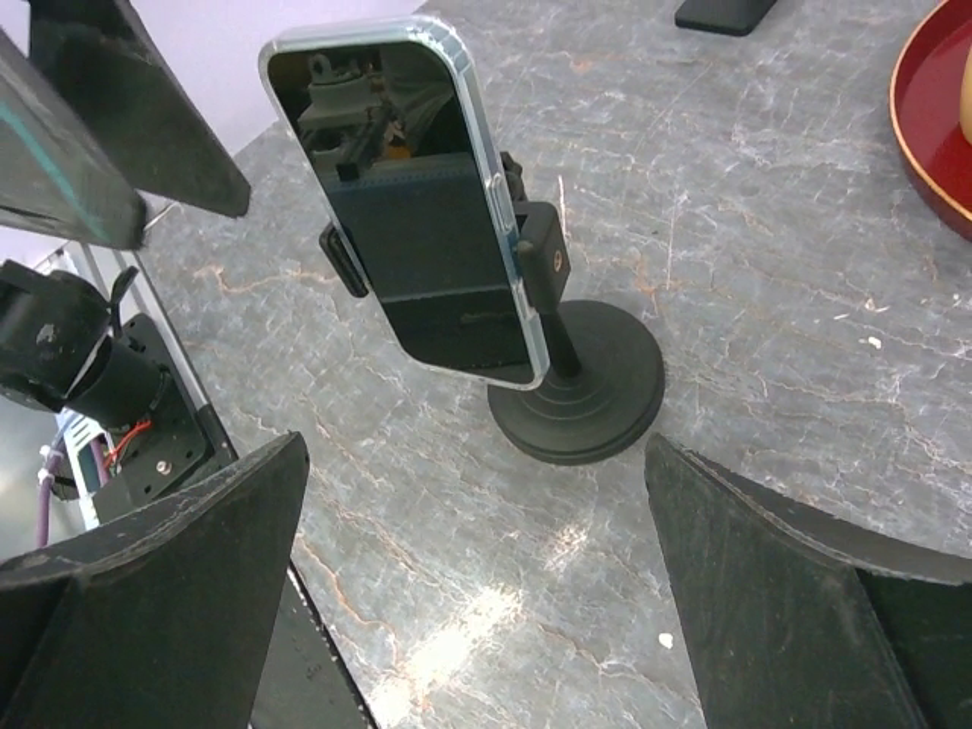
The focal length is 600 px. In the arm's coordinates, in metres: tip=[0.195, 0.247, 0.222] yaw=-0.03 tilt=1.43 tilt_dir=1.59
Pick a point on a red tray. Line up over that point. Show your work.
Red tray: at (927, 82)
Spot straight below the gripper: (603, 599)
Gap right in the picture ~ 0.259 m
Gap up in the picture ~ 0.314 m
Picture right, in the arm's axes = (cos(yaw), sin(yaw)) = (cos(-0.03), sin(-0.03)) = (1.000, -0.030)
Picture up, in the arm's axes = (-sin(yaw), cos(yaw)) = (0.030, 1.000)
Move = gap right * picture right + gap up * picture up = 0.259 * (1.000, -0.030) + 0.314 * (0.030, 1.000) = (0.268, 0.306) m
Target = tip + move = (0.195, 0.247) + (0.268, 0.306) = (0.463, 0.553) m
Length of the move = sqrt(0.268**2 + 0.306**2) = 0.407 m
Lined up before the move (within 0.02 m)? 0.407 >= 0.02, so no
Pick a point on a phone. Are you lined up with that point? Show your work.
Phone: at (380, 102)
Spot straight below the gripper: (603, 599)
Gap right in the picture ~ -0.020 m
Gap up in the picture ~ 0.105 m
Picture right, in the arm's axes = (cos(yaw), sin(yaw)) = (cos(-0.03), sin(-0.03)) = (1.000, -0.030)
Picture up, in the arm's axes = (-sin(yaw), cos(yaw)) = (0.030, 1.000)
Move = gap right * picture right + gap up * picture up = -0.020 * (1.000, -0.030) + 0.105 * (0.030, 1.000) = (-0.017, 0.106) m
Target = tip + move = (0.195, 0.247) + (-0.017, 0.106) = (0.178, 0.353) m
Length of the move = sqrt((-0.017)**2 + 0.106**2) = 0.107 m
Lined up (within 0.02 m)? 0.107 >= 0.02, so no
